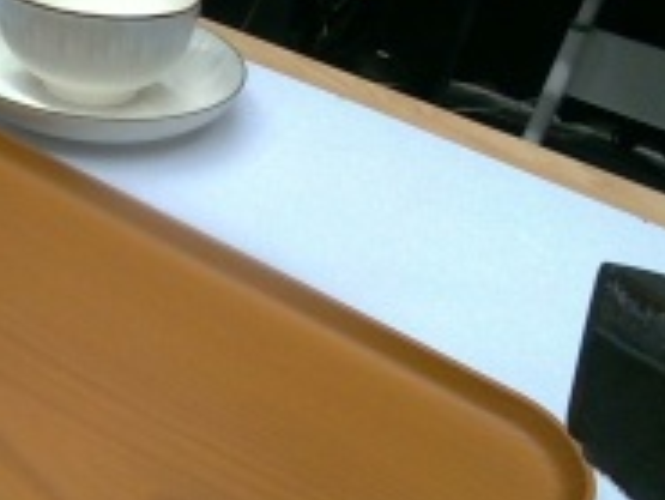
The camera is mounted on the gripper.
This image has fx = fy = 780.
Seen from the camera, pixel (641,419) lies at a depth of 85mm.
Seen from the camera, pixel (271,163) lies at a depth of 444mm.
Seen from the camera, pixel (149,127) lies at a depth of 400mm.
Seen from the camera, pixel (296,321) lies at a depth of 327mm.
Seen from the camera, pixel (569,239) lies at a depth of 453mm.
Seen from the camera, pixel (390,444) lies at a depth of 286mm.
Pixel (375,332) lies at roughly 322mm from the camera.
